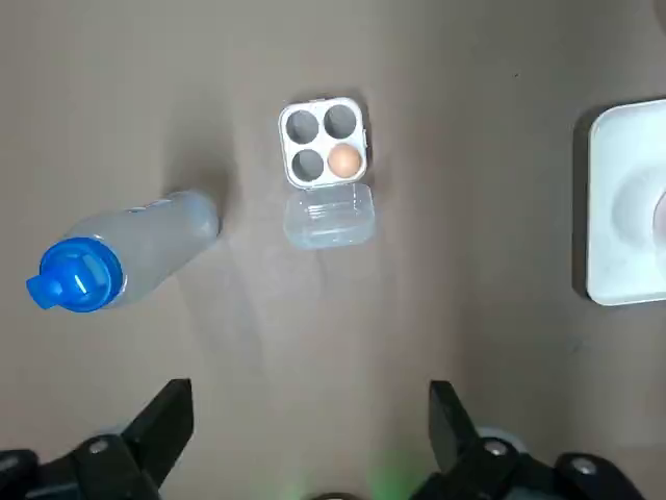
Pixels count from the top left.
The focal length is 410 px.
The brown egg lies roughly 36.4 centimetres from the fingertips.
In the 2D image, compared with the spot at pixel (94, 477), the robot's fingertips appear higher.
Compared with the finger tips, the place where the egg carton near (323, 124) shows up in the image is higher.
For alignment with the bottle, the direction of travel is left.
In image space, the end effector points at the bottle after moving up.
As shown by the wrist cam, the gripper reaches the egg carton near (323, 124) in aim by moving up.
